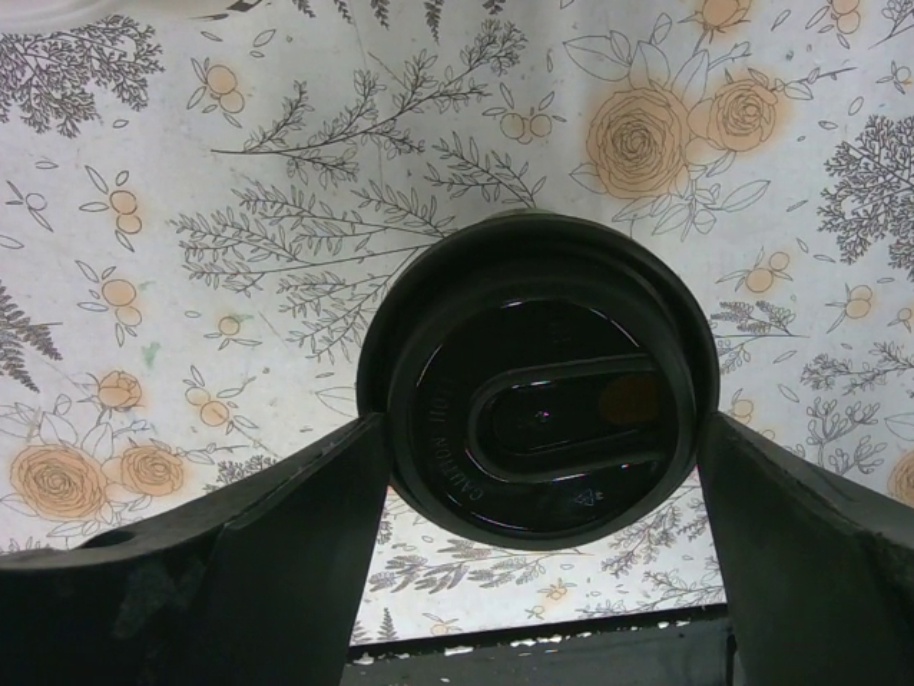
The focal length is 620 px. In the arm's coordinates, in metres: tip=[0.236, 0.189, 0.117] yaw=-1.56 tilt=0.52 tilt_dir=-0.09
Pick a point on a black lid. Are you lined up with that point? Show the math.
Black lid: pixel (537, 364)
Where the gripper would land: (542, 427)
Offset right in the picture ~ -0.001 m
Offset up in the picture ~ 0.018 m
Picture right, in the arm's axes = (cos(yaw), sin(yaw)) = (cos(-1.56), sin(-1.56)) = (0.011, -1.000)
Picture up, in the arm's axes = (-sin(yaw), cos(yaw)) = (1.000, 0.011)
Move = offset right * picture right + offset up * picture up = -0.001 * (0.011, -1.000) + 0.018 * (1.000, 0.011) = (0.018, 0.001) m
Target = tip + move = (0.236, 0.189) + (0.018, 0.001) = (0.254, 0.190) m
Distance to move = sqrt(0.018**2 + 0.001**2) = 0.018 m
Lined up (within 0.02 m)? 0.018 < 0.02, so yes
